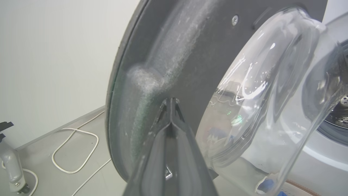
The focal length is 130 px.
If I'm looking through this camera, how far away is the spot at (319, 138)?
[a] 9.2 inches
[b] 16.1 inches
b
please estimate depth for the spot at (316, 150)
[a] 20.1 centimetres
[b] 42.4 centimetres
b
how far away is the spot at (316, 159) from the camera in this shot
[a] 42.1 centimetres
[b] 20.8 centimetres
a
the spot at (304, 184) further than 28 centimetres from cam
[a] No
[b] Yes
b
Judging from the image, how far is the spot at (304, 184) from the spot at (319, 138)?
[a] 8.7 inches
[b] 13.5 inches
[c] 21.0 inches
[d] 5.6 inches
a
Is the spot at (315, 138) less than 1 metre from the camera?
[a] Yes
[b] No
a
